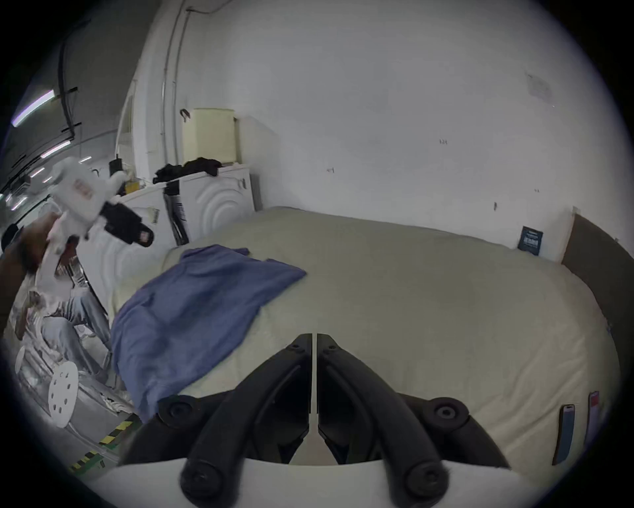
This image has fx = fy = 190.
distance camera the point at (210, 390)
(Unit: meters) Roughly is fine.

0.23 meters.

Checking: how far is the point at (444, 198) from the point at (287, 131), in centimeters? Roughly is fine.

107 centimeters.

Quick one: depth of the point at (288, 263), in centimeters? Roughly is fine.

60 centimeters.

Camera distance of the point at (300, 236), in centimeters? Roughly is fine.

80 centimeters.

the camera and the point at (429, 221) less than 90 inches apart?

Yes.

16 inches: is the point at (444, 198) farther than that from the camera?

Yes.

